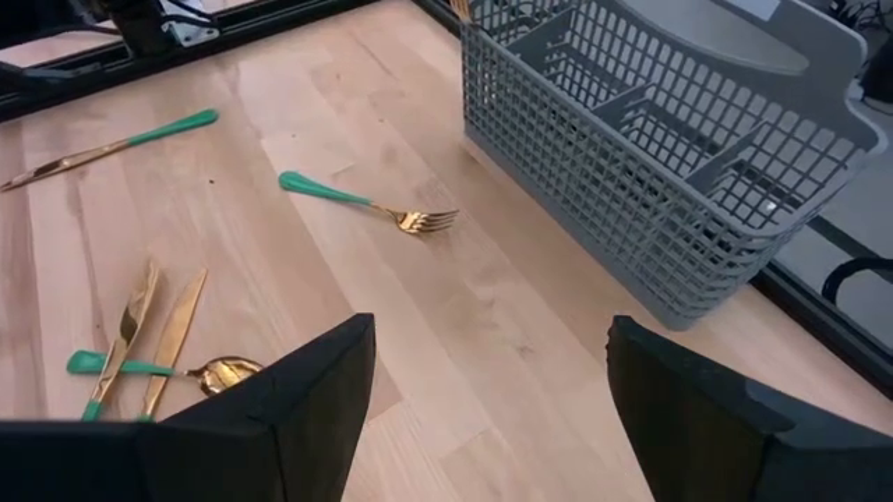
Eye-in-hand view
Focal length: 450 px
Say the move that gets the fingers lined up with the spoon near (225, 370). 18.6 cm left, 15.0 cm down.
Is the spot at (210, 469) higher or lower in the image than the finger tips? Lower.
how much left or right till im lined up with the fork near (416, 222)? 4.4 cm left.
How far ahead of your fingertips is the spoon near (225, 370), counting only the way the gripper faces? 19.8 cm.
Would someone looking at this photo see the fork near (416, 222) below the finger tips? No.
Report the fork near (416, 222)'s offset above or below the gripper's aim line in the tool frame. 6.7 cm down.
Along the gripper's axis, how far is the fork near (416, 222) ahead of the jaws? 31.9 cm.
